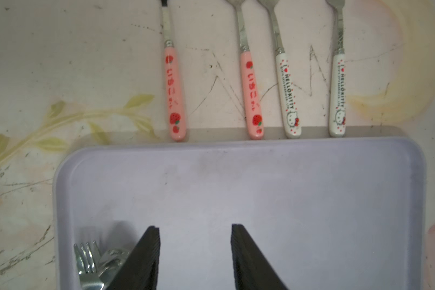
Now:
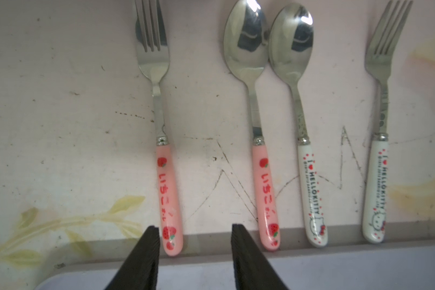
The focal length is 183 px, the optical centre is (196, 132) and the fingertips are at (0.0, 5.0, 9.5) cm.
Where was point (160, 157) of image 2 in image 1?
[168, 56]
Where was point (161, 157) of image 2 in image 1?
[169, 56]
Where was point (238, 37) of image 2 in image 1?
out of view
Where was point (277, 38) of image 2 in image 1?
out of view
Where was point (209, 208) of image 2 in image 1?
[206, 108]
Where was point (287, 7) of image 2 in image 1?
out of view
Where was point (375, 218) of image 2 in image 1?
[337, 115]
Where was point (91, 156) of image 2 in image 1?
[110, 59]
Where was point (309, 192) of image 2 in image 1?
[285, 91]
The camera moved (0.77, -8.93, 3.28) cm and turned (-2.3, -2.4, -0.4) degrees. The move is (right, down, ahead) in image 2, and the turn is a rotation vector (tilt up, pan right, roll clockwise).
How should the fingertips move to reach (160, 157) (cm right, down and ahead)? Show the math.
Same point in image 1: (168, 56)
Lens distortion: small
With the camera's turn undone = (168, 56) rotated by (2.3, 2.4, 0.4) degrees = (176, 48)
Shift in y = 48 - 157 = -109 px
Pixels from centre = 48 - 132 = -84 px
Depth = (focal length · move down - pixels from centre · move ahead) / shift = (183 · (-8.93) - (-84) · 3.28) / (-109) = (-1634.19 - (-275.52)) / (-109) = -1358.67 / (-109) = 12.5 cm
Right of the camera = (x - centre x) · depth / focal length = (160 - 196) · 12.5 / 183 = -2.5 cm
Down from the camera = (y - centre y) · depth / focal length = (157 - 132) · 12.5 / 183 = 1.7 cm
Offset = (right, down, depth) - fingertips = (-2.5, 1.7, 12.5) - (0.0, 5.0, 9.5) = (-2.5, -3.3, 3.0) cm
Between the fingers? no
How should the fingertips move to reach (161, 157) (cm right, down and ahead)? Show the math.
Same point in image 1: (169, 56)
Lens distortion: small
With the camera's turn undone = (169, 56) rotated by (2.3, 2.4, 0.4) degrees = (177, 48)
Shift in y = 48 - 157 = -109 px
Pixels from centre = 48 - 132 = -84 px
Depth = (focal length · move down - pixels from centre · move ahead) / shift = (183 · (-8.93) - (-84) · 3.28) / (-109) = (-1634.19 - (-275.52)) / (-109) = -1358.67 / (-109) = 12.5 cm
Right of the camera = (x - centre x) · depth / focal length = (161 - 196) · 12.5 / 183 = -2.4 cm
Down from the camera = (y - centre y) · depth / focal length = (157 - 132) · 12.5 / 183 = 1.7 cm
Offset = (right, down, depth) - fingertips = (-2.4, 1.7, 12.5) - (0.0, 5.0, 9.5) = (-2.4, -3.3, 3.0) cm
Between the fingers? no
